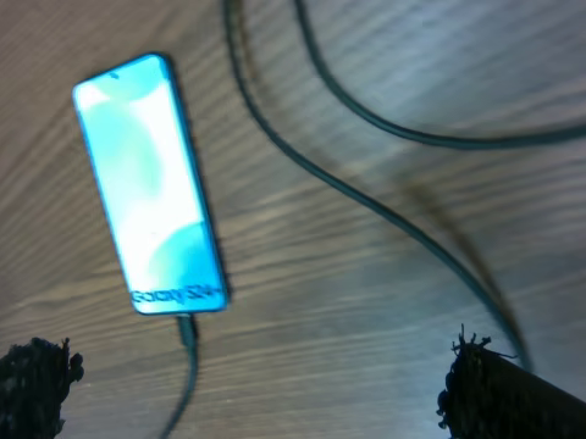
### From the camera, how far is the spot at column 228, row 212, in centimetres? Digits only.
23.5

### What distance is there between the spot at column 366, row 398 and the spot at column 228, row 212, in centimetres? Digits only.
13.6

### The spot at column 338, row 344 to the spot at column 452, row 17, how far, in centimetres? Digits only.
17.6

### Next: the spot at column 338, row 344 or the spot at column 452, row 17, which is closer to the camera?
spot at column 452, row 17

### So how far away from us is the spot at column 350, row 340 in this picture, in centimetres? Digits only.
23.0

### Find the distance between the spot at column 366, row 398 and the camera. Answer in centimetres. Digits only.
23.4

### i need the depth for the spot at column 419, row 399
Answer in centimetres. Digits only.
22.5

